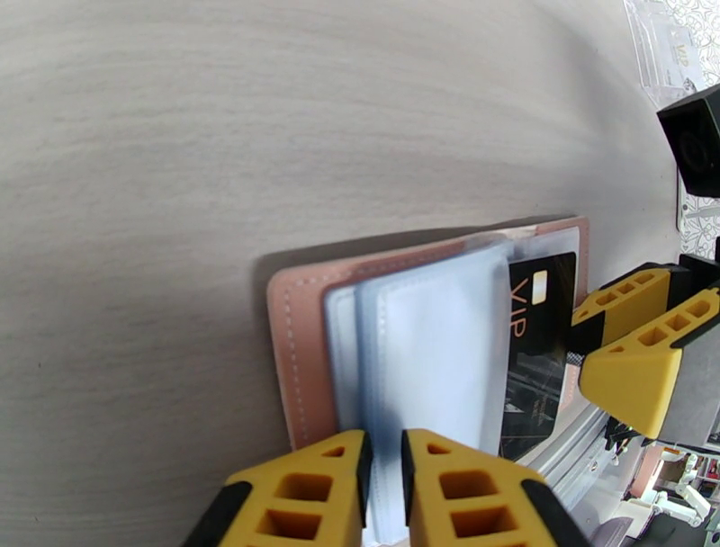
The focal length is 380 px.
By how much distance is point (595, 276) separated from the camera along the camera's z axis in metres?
0.19

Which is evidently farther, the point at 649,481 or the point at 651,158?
the point at 649,481

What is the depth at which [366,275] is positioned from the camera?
0.285 ft

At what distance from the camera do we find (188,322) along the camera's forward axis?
0.228ft

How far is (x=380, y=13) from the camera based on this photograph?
8.7 cm

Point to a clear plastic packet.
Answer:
(666, 45)

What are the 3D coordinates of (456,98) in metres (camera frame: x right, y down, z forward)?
(0.026, -0.052, 0.107)

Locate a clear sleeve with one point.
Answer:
[432,351]

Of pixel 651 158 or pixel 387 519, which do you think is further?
pixel 651 158

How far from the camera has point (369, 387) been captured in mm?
87

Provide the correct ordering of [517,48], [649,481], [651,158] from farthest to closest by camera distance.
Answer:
[649,481] → [651,158] → [517,48]

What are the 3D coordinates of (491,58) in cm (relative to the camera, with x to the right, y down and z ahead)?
(4.3, -7.5, 11.6)

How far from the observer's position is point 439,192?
107 mm

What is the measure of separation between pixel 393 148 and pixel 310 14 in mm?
42

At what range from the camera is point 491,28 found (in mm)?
115

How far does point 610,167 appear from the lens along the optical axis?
0.20 m

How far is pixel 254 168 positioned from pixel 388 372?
0.06 m

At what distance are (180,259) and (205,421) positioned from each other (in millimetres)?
37

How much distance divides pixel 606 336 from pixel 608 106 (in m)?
0.15
